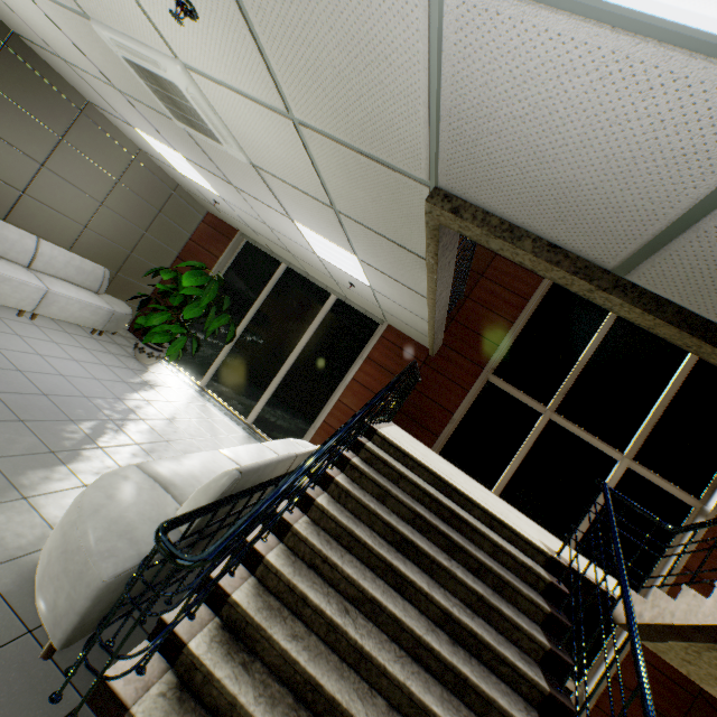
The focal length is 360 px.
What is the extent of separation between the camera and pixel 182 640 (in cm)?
210

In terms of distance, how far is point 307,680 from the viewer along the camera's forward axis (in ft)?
7.30

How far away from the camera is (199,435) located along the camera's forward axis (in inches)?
219

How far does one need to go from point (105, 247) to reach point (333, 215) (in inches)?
227

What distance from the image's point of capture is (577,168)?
1294mm

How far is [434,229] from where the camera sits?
7.13ft

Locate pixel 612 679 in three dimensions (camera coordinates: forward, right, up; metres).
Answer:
(5.48, 3.88, -4.91)

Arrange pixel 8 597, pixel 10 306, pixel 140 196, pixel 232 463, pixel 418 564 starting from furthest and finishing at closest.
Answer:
pixel 140 196
pixel 10 306
pixel 232 463
pixel 418 564
pixel 8 597

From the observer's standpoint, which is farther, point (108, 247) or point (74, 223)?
point (108, 247)

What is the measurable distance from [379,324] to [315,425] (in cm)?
237

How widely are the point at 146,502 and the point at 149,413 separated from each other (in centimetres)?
312

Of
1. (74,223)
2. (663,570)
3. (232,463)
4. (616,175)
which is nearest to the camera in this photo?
(616,175)

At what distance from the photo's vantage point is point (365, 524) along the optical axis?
3406mm

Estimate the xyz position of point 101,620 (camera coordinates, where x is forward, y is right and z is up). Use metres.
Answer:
(1.90, -1.37, -1.39)

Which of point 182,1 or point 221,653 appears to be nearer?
point 182,1

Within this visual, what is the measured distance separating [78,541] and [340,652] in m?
1.82

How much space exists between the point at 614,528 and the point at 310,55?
14.0 feet

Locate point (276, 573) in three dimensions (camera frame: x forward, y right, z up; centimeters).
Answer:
(262, -60, -157)

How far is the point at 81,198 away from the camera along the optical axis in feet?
19.7

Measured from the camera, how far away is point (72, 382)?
4672mm

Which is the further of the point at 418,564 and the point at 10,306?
the point at 10,306

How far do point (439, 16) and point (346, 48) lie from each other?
1.57 ft

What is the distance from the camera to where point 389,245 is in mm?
3156
